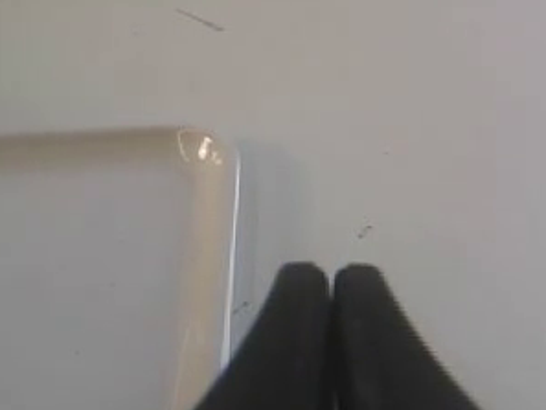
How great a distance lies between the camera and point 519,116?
396mm

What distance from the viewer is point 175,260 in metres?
0.348

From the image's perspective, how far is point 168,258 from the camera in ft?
1.146

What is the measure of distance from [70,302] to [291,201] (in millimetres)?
93

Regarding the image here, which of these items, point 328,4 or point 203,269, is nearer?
point 203,269

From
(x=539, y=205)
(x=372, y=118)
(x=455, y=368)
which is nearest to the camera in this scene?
(x=455, y=368)

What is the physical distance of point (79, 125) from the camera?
1.376 ft

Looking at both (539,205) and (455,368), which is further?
(539,205)

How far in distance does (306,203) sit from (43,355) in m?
0.113

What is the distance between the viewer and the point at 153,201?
14.69 inches

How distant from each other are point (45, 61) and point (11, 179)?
0.307 ft

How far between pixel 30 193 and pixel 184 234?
7.3 centimetres

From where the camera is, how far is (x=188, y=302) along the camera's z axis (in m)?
0.332

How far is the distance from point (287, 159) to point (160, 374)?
0.115 metres

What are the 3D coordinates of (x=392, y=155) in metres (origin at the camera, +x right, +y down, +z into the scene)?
(0.051, -0.021, 0.384)

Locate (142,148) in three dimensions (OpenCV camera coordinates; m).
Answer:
(-0.057, -0.025, 0.397)

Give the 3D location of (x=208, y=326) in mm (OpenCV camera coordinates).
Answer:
(-22, 41, 323)

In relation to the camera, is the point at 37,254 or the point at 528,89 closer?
the point at 37,254

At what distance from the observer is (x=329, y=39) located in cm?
45.5

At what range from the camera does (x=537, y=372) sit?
300 mm

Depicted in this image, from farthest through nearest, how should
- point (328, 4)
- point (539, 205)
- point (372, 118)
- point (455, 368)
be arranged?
point (328, 4)
point (372, 118)
point (539, 205)
point (455, 368)

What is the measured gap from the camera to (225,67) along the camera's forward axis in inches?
17.46

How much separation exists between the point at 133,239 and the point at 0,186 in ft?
0.228
